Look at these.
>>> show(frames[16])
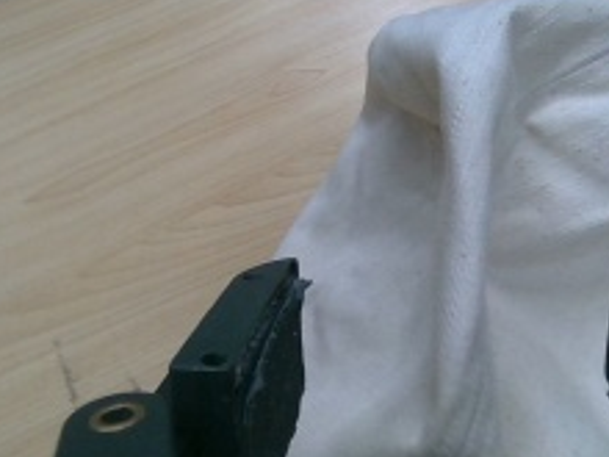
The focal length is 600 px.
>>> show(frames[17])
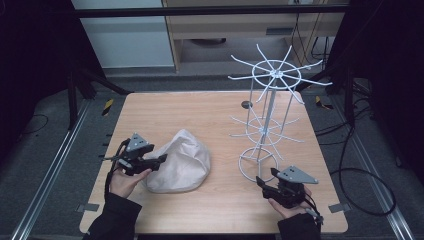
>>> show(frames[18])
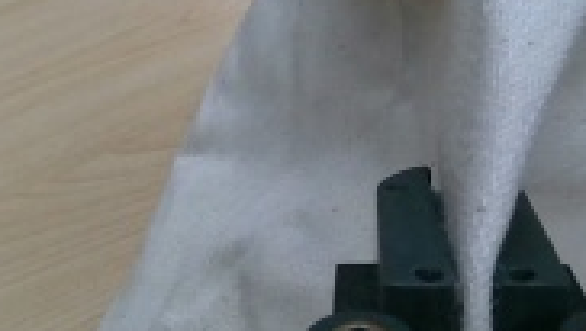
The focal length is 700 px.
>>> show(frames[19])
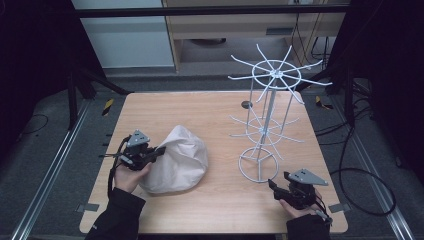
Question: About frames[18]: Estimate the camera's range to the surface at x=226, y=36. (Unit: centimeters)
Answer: 30.5

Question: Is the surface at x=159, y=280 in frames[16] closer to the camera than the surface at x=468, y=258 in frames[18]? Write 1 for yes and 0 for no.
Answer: 0

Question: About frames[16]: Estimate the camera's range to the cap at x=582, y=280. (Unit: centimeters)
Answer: 16.9

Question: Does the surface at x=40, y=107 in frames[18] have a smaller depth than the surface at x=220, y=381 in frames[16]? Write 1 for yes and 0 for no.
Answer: 0

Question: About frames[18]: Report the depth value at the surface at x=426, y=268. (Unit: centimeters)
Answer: 8.3

